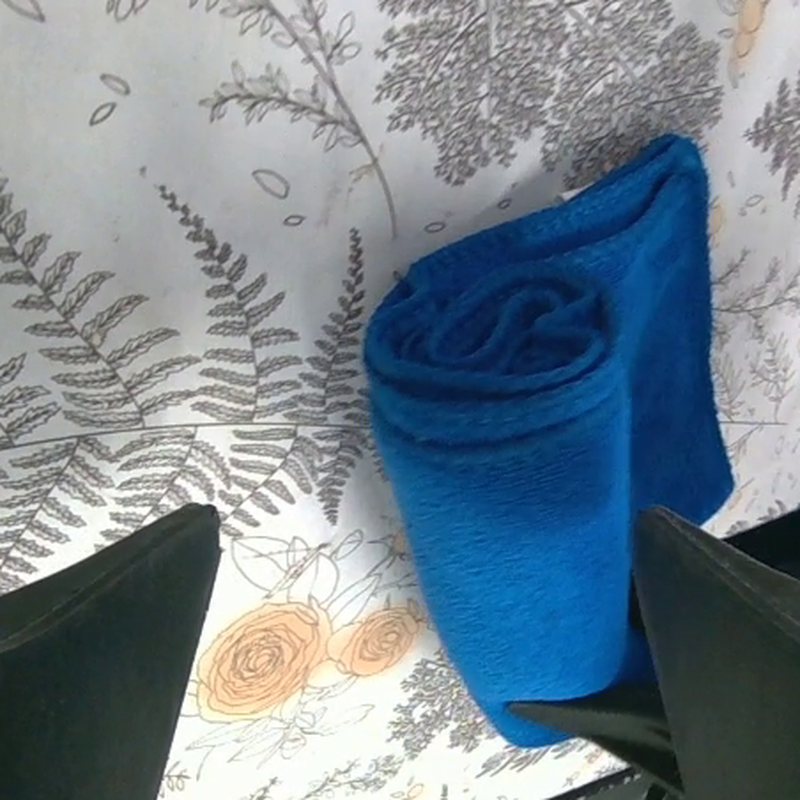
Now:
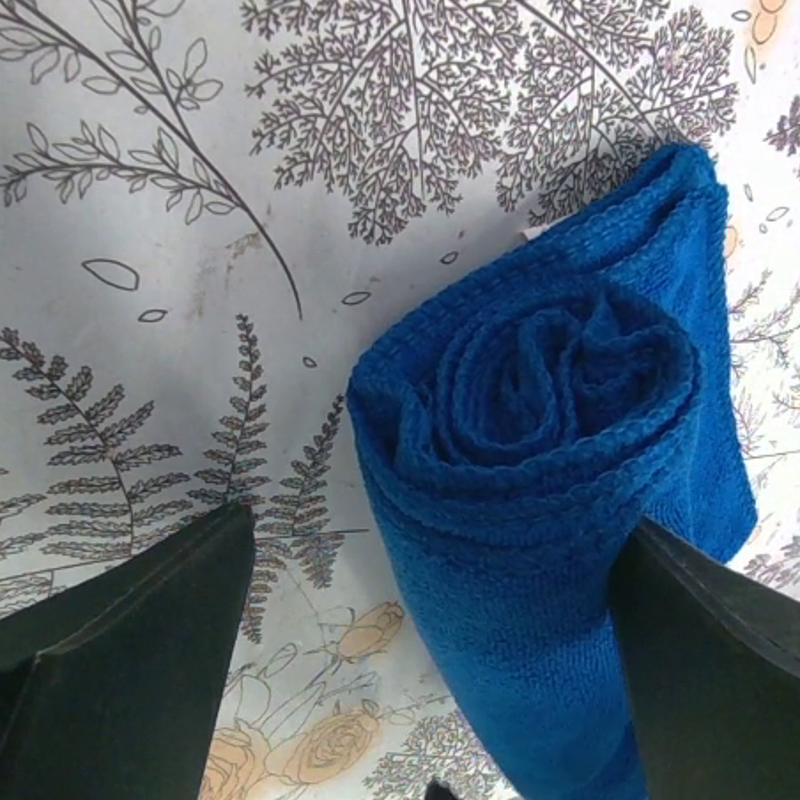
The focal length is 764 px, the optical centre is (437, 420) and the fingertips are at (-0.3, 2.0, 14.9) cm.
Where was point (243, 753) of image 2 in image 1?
[311, 631]
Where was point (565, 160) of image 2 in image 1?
[593, 134]
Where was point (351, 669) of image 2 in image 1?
[402, 566]
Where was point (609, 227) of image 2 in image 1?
[617, 196]
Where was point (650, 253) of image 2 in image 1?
[645, 223]
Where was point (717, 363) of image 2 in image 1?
[695, 328]
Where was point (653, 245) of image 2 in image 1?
[648, 216]
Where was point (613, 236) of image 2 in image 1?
[619, 203]
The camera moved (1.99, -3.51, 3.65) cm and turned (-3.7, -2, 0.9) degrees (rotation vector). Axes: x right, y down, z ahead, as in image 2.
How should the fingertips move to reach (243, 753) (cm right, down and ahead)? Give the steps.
In image 1: (311, 631)
Lens distortion: small
With the camera's turn undone = (311, 631) rotated by (3.7, 2, -0.9) degrees = (343, 580)
Disparity in y = 580 − 753 = -173 px
Pixels from centre = 580 − 420 = 160 px
Depth = (focal length × move down − pixels from centre × move ahead) / disparity = (764 × (-3.51) − 160 × 3.65) / (-173) = (-2681.64 − 584) / (-173) = -3265.64 / (-173) = 18.9 cm
Right of the camera = (x − centre x) × depth / focal length = (243 − 437) × 18.9 / 764 = -4.8 cm
Down from the camera = (y − centre y) × depth / focal length = (753 − 420) × 18.9 / 764 = 8.2 cm
From the fingertips = (right, down, depth) − fingertips = (-4.8, 8.2, 18.9) − (-0.3, 2.0, 14.9) = (-4.5, 6.2, 4.0) cm
Between the fingers? no
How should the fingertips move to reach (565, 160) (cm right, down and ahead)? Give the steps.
In image 1: (593, 134)
Lens distortion: small
With the camera's turn undone = (593, 134) rotated by (3.7, 2, -0.9) degrees = (621, 71)
Disparity in y = 71 − 160 = -89 px
Pixels from centre = 71 − 420 = -349 px
Depth = (focal length × move down − pixels from centre × move ahead) / disparity = (764 × (-3.51) − (-349) × 3.65) / (-89) = (-2681.64 − (-1273.85)) / (-89) = -1407.79 / (-89) = 15.8 cm
Right of the camera = (x − centre x) × depth / focal length = (565 − 437) × 15.8 / 764 = 2.6 cm
Down from the camera = (y − centre y) × depth / focal length = (160 − 420) × 15.8 / 764 = -5.4 cm
From the fingertips = (right, down, depth) − fingertips = (2.6, -5.4, 15.8) − (-0.3, 2.0, 14.9) = (2.9, -7.4, 0.9) cm
Between the fingers? no
